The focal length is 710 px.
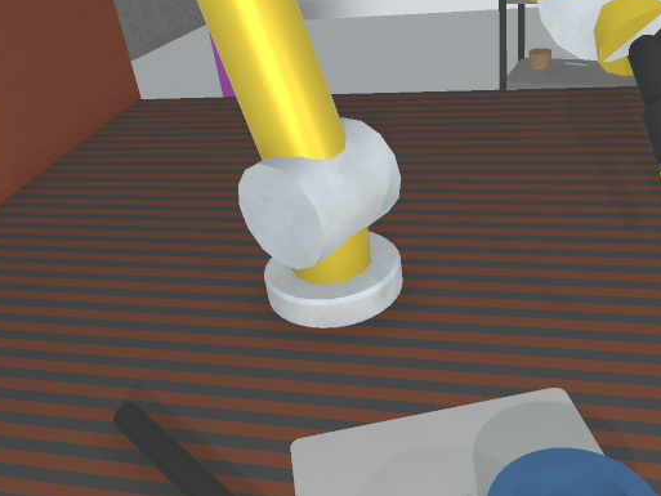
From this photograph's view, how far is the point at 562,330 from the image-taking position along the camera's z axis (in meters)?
0.655

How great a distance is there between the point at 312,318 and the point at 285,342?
0.035 metres

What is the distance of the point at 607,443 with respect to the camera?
21.13 inches

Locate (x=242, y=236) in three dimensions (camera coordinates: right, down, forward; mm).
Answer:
(-108, -14, 886)

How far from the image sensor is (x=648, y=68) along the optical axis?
0.542 metres

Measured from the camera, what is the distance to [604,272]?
723mm

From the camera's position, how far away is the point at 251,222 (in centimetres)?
69.9

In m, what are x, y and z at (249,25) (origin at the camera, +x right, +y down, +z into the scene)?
(-0.069, -0.190, 0.611)

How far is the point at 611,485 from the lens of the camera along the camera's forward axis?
45.3 cm

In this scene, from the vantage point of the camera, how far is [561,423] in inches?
22.03

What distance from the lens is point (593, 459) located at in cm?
46.7

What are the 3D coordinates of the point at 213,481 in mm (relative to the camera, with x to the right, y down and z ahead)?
(-86, 172, 528)

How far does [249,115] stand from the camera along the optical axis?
0.653 m
